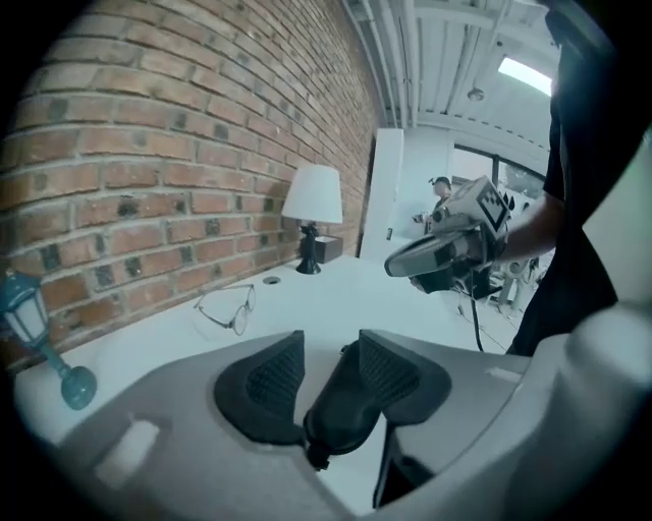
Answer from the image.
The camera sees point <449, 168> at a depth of 191.3cm.
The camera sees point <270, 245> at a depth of 53.2cm.
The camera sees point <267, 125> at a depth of 37.2cm.
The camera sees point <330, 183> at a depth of 46.1cm.
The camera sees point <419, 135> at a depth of 195.6cm.
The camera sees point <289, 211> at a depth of 45.5cm.
